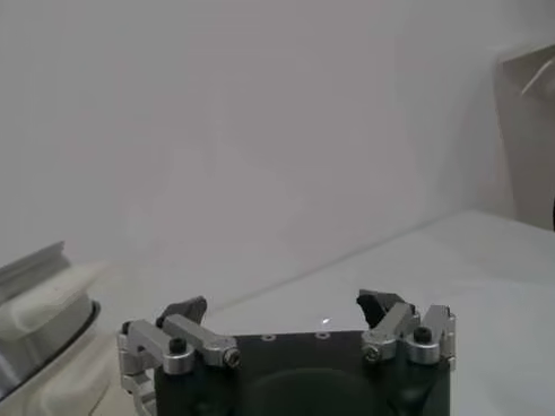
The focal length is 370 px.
The surface at (172, 217) has a depth from the camera of 23.8 inches.
Relative to the camera, the surface at (106, 284) sits at a depth of 24.7 inches.
The image puts the surface at (48, 32) at a depth of 20.9 inches.
From the lens, the surface at (174, 179) is about 23.5 inches away.
From the surface at (254, 323) to the surface at (141, 48) it is 17.1 inches.
The z-distance from the camera to the surface at (254, 323) is 20.9 inches.
The Euclidean distance from the surface at (106, 284) to the surface at (172, 217) measures 6.7 inches.
